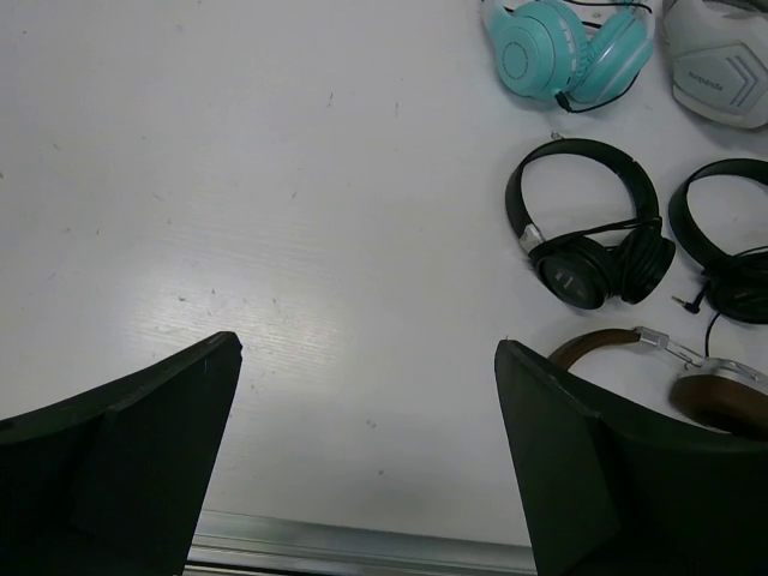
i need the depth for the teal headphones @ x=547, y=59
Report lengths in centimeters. 41.7
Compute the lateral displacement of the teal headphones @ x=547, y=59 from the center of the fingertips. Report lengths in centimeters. 14.9 to the right
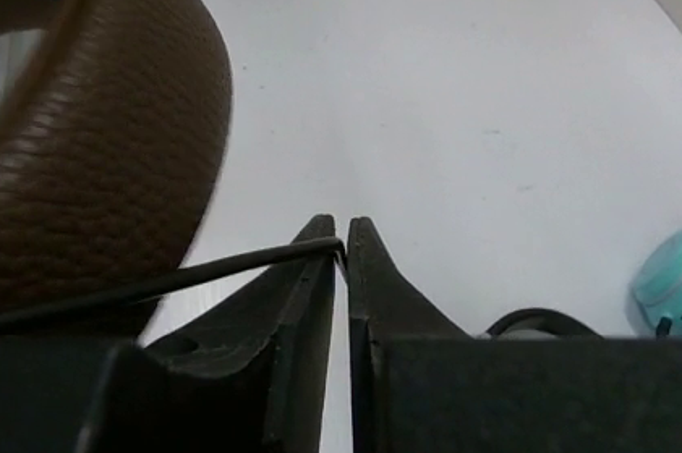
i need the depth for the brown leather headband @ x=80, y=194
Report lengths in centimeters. 7.0
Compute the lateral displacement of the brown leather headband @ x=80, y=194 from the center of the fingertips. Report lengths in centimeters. 2.5 to the left
